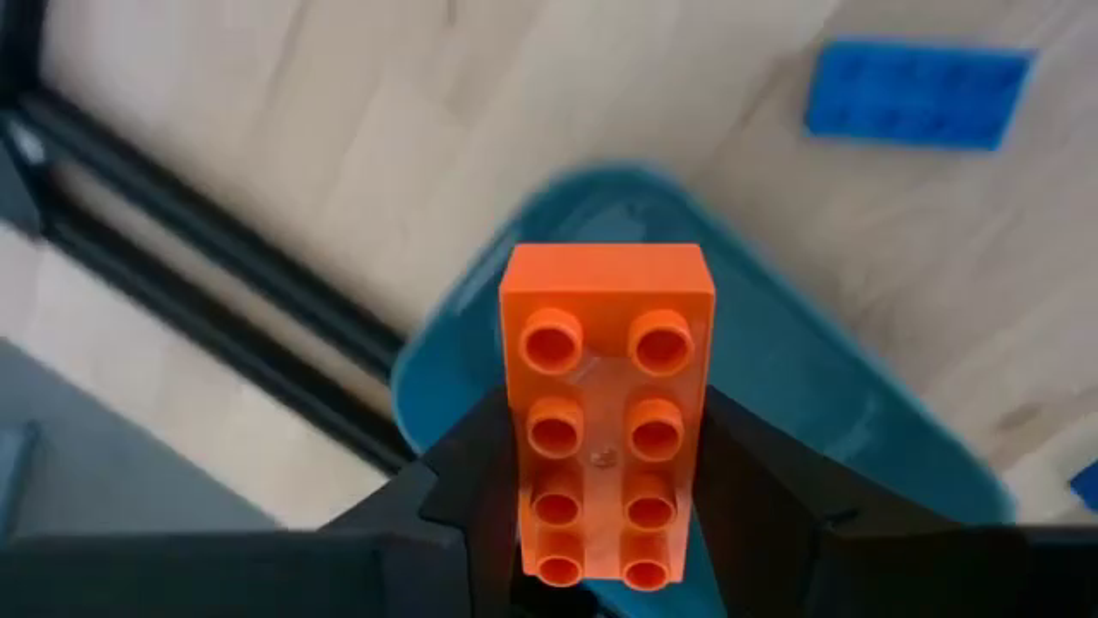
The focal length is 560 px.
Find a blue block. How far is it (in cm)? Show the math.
Position in the image: (901, 93)
Edge pixels: (914, 145), (921, 46)
Size in the image = sqrt((921 - 914)^2 + (145 - 46)^2) = 99 px
Real size ≈ 3.3 cm
Distance = focal length * real size / size in the image = 560 * 3.3 / 99 = 18.7 cm
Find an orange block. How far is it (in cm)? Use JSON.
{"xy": [604, 302], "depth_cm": 8.0}
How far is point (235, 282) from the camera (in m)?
0.296
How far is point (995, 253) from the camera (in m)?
0.224
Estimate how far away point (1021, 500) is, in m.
0.264
